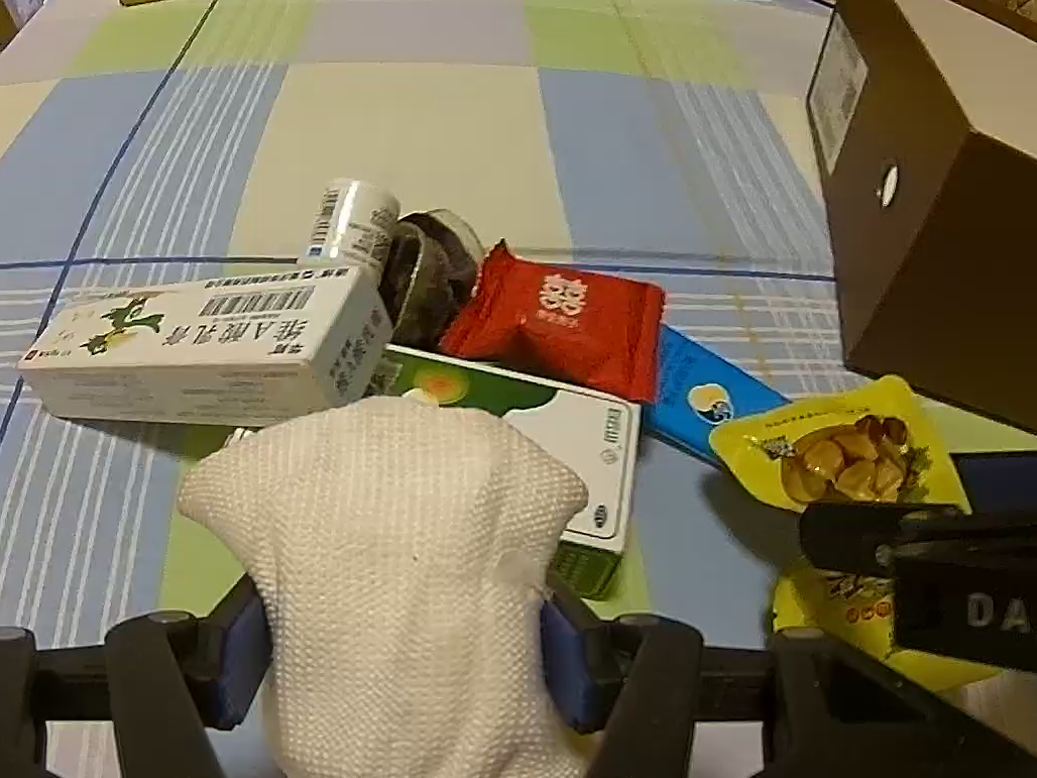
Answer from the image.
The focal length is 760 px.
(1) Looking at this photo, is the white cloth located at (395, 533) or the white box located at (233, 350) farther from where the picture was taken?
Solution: the white box
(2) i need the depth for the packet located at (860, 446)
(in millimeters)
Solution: about 202 millimeters
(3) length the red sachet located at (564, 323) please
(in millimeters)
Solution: about 62 millimeters
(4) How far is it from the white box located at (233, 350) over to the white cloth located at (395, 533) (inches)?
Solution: about 3.4 inches
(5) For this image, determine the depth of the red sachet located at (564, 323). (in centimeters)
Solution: about 23.1 centimeters
